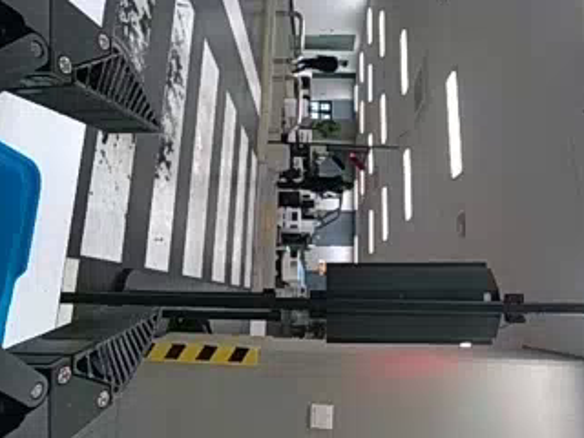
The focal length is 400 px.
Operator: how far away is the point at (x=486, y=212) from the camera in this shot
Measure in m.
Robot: 3.76
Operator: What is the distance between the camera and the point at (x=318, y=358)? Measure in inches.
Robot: 90
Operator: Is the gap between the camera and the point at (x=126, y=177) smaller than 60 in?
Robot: no
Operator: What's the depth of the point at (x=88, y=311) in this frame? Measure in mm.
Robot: 2019
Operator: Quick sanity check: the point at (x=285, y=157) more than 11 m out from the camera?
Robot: no
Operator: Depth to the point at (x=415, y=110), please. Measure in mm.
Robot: 6742
